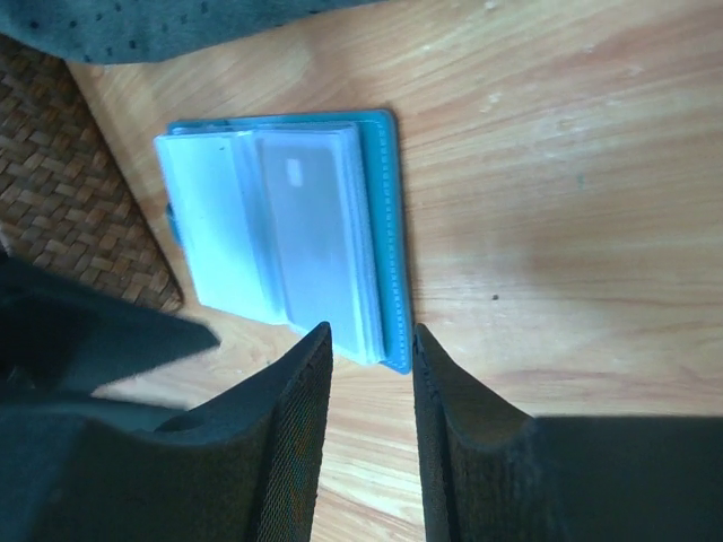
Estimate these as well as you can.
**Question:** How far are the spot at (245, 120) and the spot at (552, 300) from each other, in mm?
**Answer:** Around 154 millimetres, point to point.

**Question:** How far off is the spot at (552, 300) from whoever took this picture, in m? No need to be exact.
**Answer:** Around 0.15 metres.

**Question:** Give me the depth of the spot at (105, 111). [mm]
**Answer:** Somewhere near 326 millimetres.

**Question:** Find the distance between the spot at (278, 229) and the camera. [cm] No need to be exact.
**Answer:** Approximately 22 centimetres.

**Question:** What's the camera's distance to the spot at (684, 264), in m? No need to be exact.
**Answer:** 0.12 metres or so.

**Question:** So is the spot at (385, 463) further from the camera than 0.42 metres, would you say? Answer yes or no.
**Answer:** no

